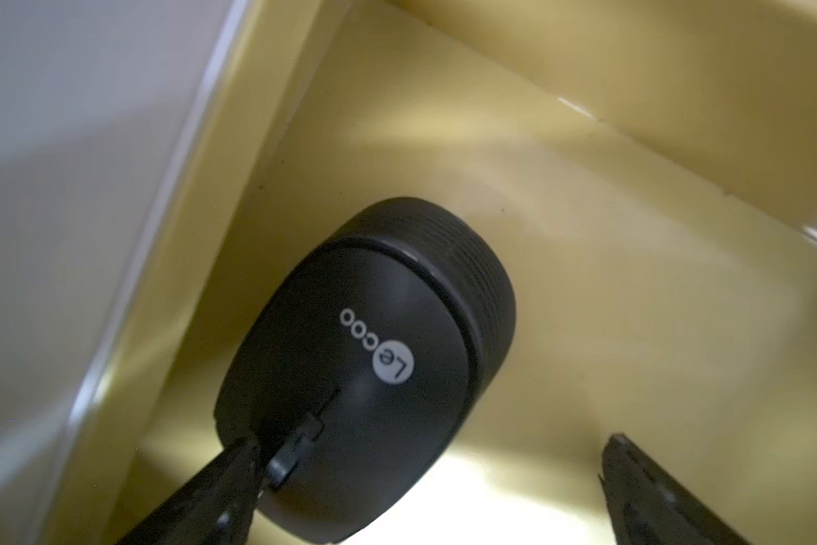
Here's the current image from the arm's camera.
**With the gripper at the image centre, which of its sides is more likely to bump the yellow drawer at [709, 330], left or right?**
right

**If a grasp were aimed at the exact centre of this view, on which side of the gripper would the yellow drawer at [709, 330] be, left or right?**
right

